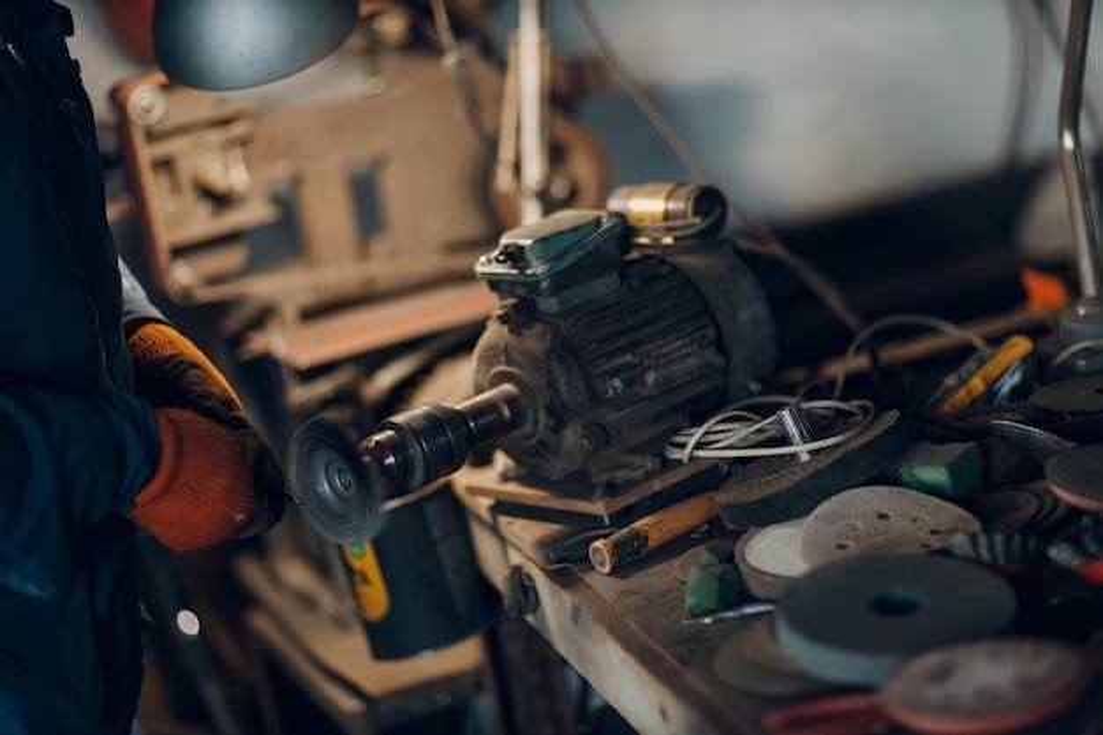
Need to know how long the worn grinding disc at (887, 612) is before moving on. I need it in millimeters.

around 164 millimeters

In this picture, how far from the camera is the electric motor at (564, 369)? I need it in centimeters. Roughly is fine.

around 172 centimeters

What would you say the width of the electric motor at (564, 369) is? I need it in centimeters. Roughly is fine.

around 23 centimeters

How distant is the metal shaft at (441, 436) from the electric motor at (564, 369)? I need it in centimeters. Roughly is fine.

around 12 centimeters

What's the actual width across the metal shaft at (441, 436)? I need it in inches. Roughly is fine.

around 2 inches

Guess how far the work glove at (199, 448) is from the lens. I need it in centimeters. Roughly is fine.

around 157 centimeters

